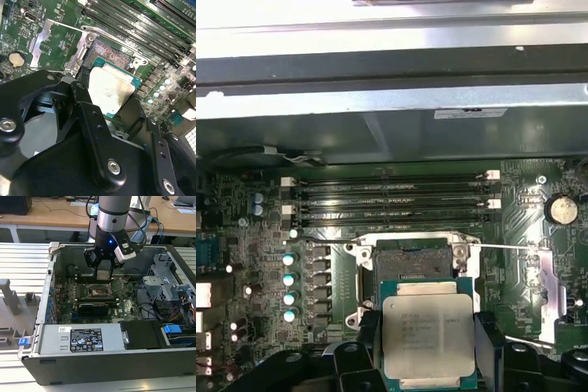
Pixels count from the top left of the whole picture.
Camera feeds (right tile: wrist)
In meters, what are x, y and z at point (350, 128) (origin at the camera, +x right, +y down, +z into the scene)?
(-0.020, -0.033, 0.162)

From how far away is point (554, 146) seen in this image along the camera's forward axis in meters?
0.203

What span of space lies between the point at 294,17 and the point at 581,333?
339 millimetres

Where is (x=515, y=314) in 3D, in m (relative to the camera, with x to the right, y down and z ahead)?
(0.092, 0.088, 0.234)

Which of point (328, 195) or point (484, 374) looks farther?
point (328, 195)

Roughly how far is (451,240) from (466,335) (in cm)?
9.6

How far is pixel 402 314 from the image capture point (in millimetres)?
151

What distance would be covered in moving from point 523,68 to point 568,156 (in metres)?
0.169

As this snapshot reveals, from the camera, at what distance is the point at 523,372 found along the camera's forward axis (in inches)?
3.65

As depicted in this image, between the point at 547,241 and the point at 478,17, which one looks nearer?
the point at 547,241

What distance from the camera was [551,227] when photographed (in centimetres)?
23.6

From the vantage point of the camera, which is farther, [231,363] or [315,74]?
[231,363]

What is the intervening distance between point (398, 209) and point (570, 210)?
126 millimetres

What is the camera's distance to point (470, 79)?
3.81 inches

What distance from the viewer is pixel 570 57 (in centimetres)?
9.4

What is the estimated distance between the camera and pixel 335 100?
0.326 ft

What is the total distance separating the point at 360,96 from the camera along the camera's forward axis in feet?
0.324
